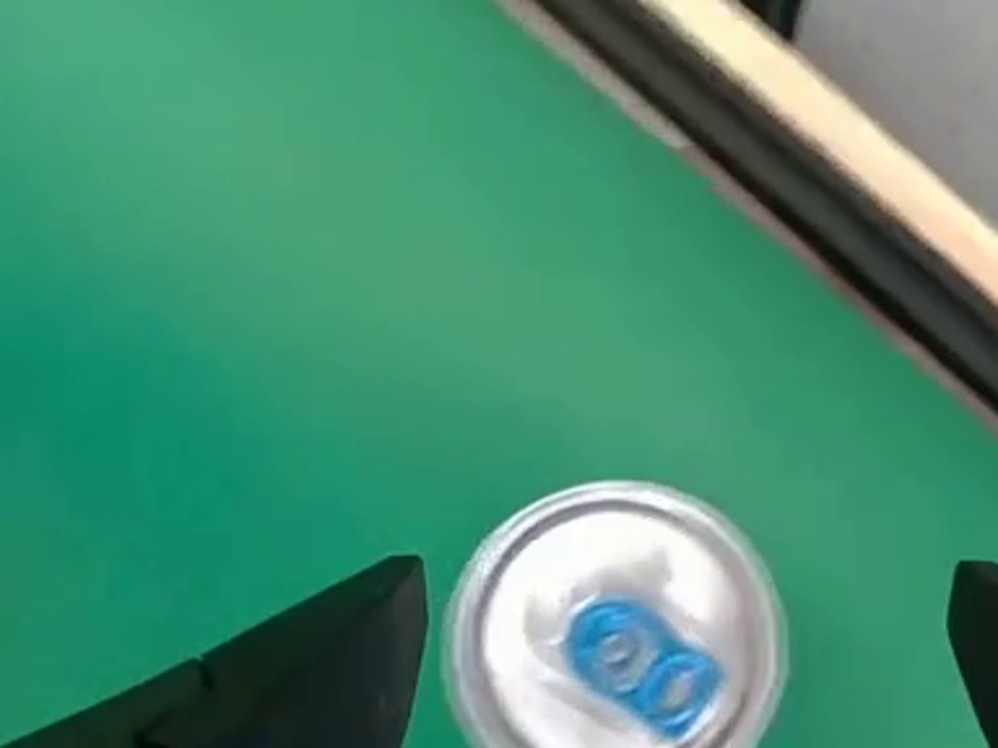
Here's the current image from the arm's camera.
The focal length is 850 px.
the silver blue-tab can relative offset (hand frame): 0.010 m left, 0.020 m down and 0.015 m forward
